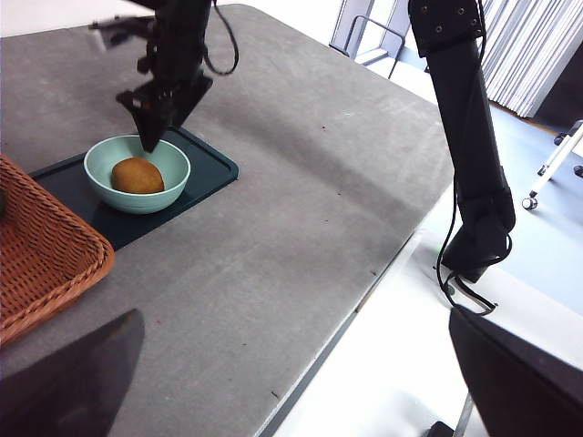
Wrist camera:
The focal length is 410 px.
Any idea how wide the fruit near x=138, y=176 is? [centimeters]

6 cm

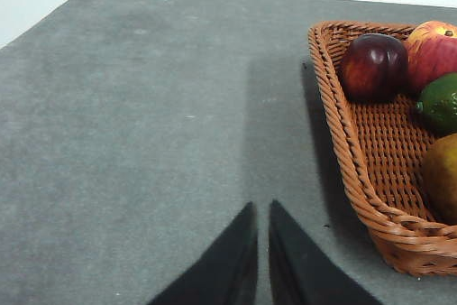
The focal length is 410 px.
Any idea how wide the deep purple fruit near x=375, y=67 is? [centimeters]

6 cm

